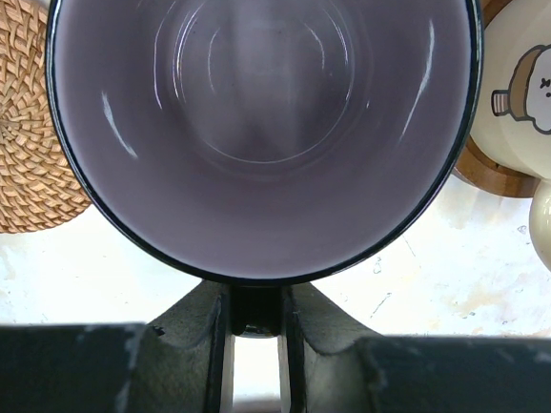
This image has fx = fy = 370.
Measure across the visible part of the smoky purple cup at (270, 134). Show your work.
True size ≈ 8.4 cm
Edges: (59, 134), (467, 134)
Size in pixels = 467 − 59 = 408 px
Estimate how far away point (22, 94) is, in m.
0.157
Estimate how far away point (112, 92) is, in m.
0.095
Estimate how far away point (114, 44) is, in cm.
9.4
